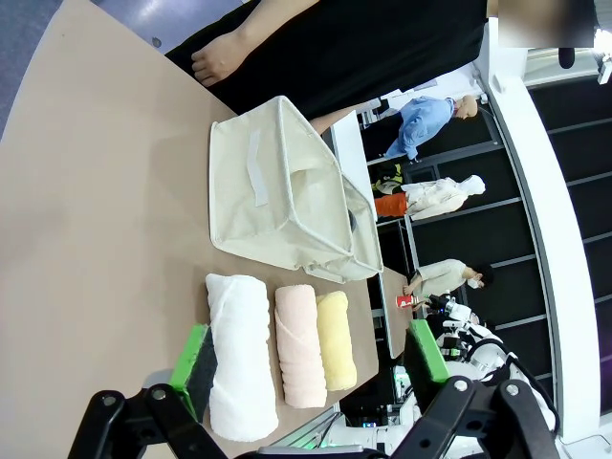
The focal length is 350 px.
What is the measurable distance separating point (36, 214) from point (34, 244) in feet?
0.091

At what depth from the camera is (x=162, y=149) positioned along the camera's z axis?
424 millimetres

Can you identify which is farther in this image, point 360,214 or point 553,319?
point 553,319

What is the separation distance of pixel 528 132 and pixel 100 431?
464.4 cm

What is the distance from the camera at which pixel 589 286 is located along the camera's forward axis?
9.445 feet

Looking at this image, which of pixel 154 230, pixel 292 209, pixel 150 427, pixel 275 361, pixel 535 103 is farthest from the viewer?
pixel 535 103

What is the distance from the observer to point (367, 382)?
6.282 ft

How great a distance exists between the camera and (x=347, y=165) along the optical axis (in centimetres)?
143.0

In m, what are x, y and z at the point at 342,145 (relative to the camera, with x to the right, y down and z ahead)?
(0.163, -0.376, 1.420)

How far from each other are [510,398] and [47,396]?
31.9 centimetres

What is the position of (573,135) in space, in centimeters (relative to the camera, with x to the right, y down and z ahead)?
(336.8, -125.0, 327.1)

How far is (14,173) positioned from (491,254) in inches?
165.70

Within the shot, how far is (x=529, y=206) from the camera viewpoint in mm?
3460

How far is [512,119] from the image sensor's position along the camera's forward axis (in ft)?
11.899

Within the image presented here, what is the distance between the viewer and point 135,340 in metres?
0.323

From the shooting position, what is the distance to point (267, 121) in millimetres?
503

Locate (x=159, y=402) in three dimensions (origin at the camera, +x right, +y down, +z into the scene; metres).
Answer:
(-0.043, 0.049, 0.088)

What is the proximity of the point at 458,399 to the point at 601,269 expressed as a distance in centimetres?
434.4

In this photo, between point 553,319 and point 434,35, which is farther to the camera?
point 553,319

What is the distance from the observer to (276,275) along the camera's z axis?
0.641 metres

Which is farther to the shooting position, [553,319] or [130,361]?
[553,319]

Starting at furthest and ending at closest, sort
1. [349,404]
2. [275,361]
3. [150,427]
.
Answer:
[349,404]
[275,361]
[150,427]

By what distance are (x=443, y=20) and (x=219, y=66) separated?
43.4cm
